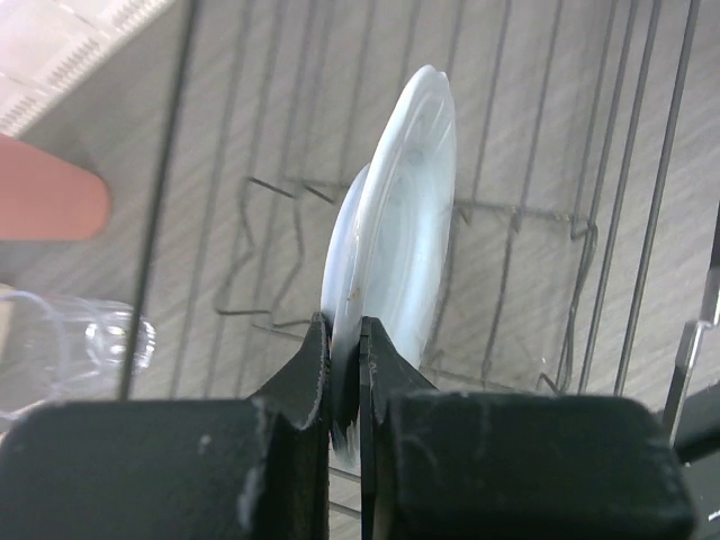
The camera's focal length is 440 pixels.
farther object (the white plate at (x=396, y=225) | the point at (x=264, y=330)): the point at (x=264, y=330)
the point at (x=582, y=75) depth: 11 inches
measured distance the point at (x=582, y=75) to the white plate at (x=396, y=225): 8 inches
the point at (x=34, y=176) depth value: 12 inches
